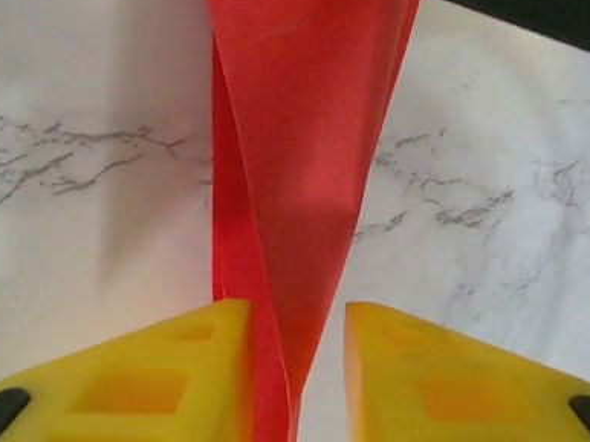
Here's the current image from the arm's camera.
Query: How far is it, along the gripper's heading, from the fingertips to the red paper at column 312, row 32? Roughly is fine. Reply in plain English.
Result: The forward offset of the red paper at column 312, row 32 from the gripper's fingertips along the gripper's pointing direction is 2 cm.
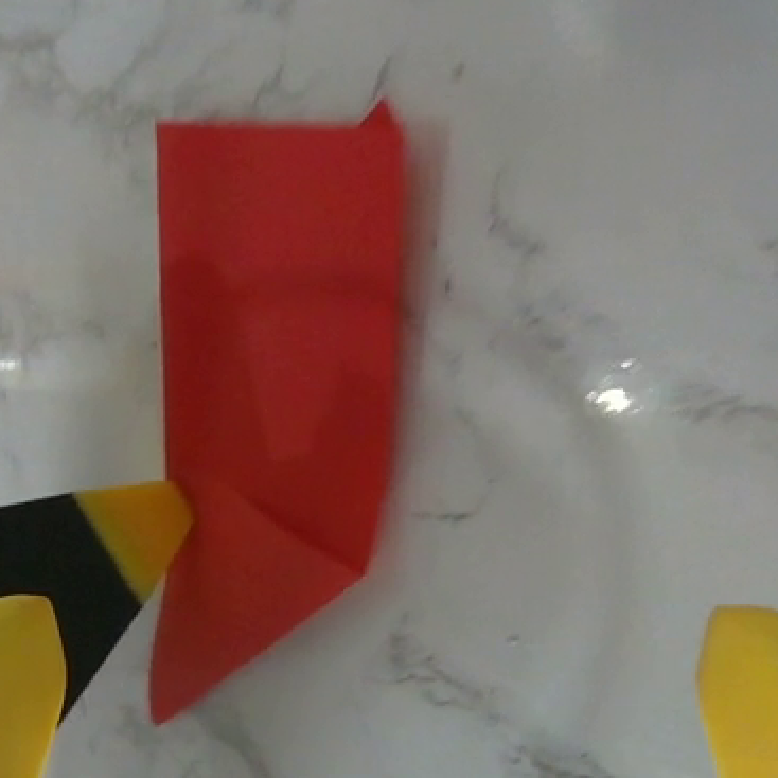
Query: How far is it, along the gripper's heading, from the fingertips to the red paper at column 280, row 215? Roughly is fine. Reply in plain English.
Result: The forward offset of the red paper at column 280, row 215 from the gripper's fingertips along the gripper's pointing direction is 14 cm.
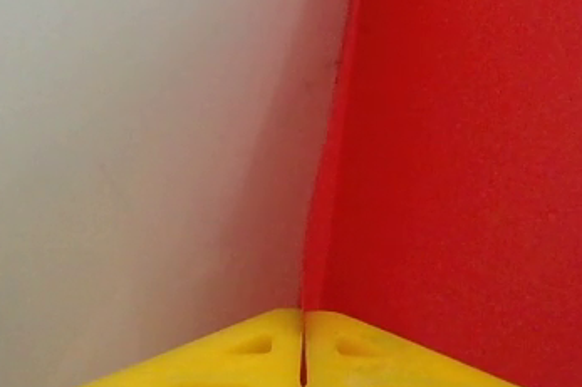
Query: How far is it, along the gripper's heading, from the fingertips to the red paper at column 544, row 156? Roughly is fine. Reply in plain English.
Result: The forward offset of the red paper at column 544, row 156 from the gripper's fingertips along the gripper's pointing direction is 3 cm.
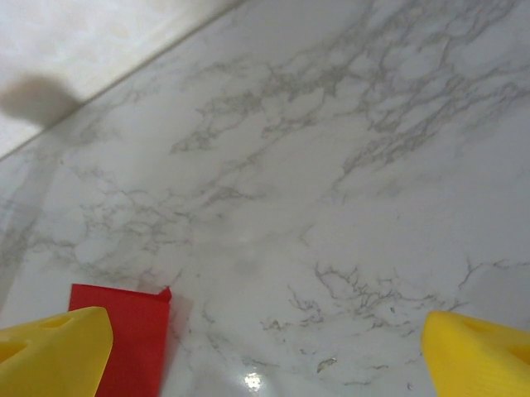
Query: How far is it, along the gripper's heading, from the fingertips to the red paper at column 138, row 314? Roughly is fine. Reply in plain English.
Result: The forward offset of the red paper at column 138, row 314 from the gripper's fingertips along the gripper's pointing direction is 13 cm.
